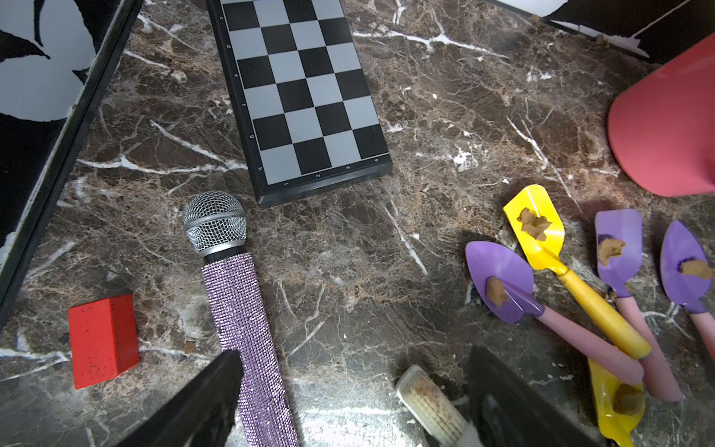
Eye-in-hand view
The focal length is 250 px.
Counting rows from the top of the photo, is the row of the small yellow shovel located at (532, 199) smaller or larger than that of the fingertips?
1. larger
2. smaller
2
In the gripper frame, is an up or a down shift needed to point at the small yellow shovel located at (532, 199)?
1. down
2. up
1
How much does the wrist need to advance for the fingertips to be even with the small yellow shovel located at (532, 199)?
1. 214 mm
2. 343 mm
1
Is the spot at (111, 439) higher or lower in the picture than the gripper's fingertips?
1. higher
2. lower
2
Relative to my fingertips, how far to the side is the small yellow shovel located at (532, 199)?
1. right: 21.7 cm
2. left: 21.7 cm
1
